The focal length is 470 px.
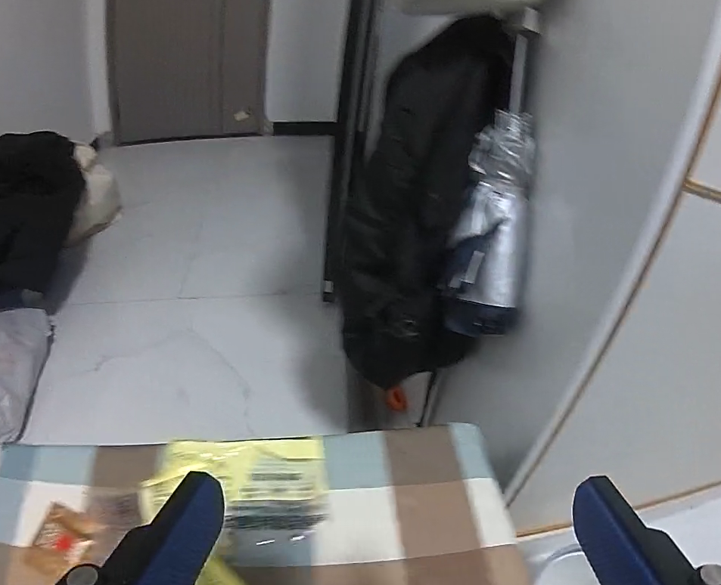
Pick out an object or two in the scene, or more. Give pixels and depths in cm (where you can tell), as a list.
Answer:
- yellow wrapper (259, 477): 32.7 cm
- black bag (1, 205)
- brown packet (62, 533): 26.8 cm

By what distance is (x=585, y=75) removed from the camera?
334mm

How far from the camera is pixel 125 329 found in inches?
42.04

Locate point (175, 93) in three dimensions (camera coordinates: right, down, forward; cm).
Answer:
(-95.2, -104.9, 212.3)

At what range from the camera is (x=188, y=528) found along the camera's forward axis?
85mm

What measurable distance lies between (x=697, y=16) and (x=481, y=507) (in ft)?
1.294

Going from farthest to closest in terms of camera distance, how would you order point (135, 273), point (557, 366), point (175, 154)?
point (175, 154) > point (135, 273) > point (557, 366)

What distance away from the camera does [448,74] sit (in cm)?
40.7

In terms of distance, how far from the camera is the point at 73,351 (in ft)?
3.248

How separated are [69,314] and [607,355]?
4.078 ft

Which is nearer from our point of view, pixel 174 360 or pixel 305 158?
pixel 174 360

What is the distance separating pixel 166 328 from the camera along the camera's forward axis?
3.555ft

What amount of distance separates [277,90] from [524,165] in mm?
2094

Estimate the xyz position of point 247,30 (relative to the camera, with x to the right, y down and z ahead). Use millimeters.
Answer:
(-567, -1300, 1988)

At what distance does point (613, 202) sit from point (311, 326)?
2.896 ft

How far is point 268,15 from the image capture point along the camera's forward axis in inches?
76.96

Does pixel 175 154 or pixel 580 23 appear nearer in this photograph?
pixel 580 23

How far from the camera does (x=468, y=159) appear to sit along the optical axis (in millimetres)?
430
